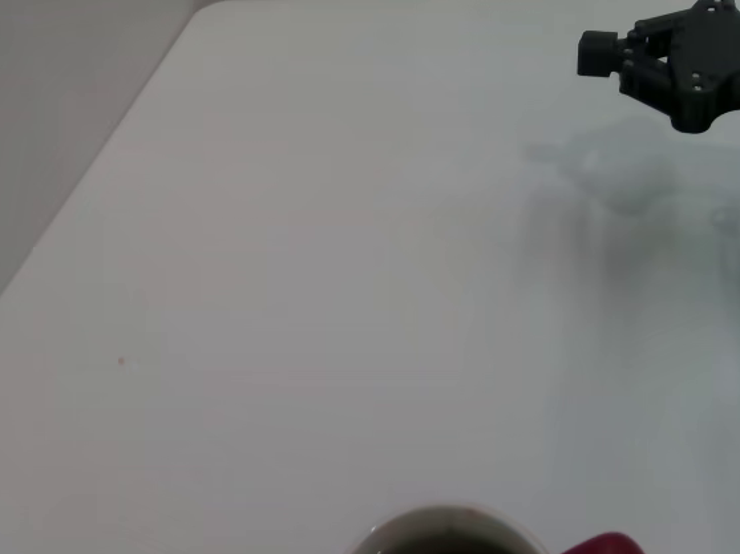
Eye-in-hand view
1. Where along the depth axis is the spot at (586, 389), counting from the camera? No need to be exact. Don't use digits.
Forty-two centimetres.
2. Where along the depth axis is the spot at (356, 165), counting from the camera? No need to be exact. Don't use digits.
Fifty-seven centimetres.
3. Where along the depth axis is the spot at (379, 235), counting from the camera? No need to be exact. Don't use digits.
Fifty-two centimetres.
